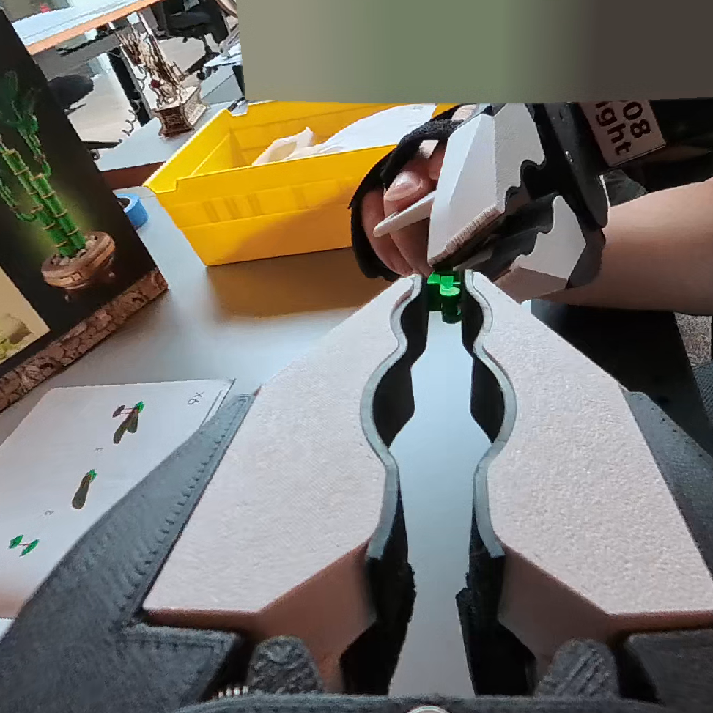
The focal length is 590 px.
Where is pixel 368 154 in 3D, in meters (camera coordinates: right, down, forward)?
(0.016, -0.182, 0.524)

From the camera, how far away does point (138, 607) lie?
0.233ft

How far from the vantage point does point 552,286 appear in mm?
190

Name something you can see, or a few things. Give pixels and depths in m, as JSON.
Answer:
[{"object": "yellow bin", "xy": [261, 194], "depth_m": 0.577}, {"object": "open instruction booklet", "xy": [48, 484], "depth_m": 0.459}]

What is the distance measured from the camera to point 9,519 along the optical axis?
43.9cm

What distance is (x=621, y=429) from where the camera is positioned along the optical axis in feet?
0.27

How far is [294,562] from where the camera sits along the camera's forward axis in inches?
2.86

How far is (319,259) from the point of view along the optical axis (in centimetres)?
60.7

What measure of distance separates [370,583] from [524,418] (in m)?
0.03

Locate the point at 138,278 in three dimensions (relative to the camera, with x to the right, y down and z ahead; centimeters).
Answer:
(-20.3, -7.9, 61.6)

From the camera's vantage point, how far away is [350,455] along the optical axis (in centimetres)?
8.6

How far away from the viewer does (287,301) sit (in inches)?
22.11
